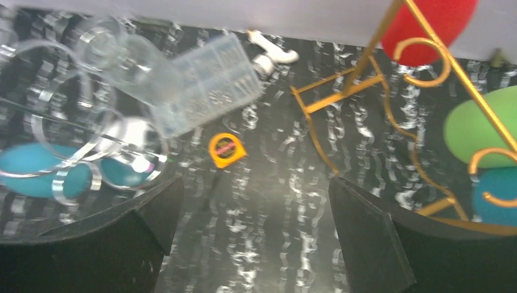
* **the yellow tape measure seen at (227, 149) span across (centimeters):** 5.8
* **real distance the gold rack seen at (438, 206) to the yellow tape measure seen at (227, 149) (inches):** 15.3
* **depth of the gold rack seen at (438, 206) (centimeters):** 46.2
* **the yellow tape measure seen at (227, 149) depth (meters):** 0.482
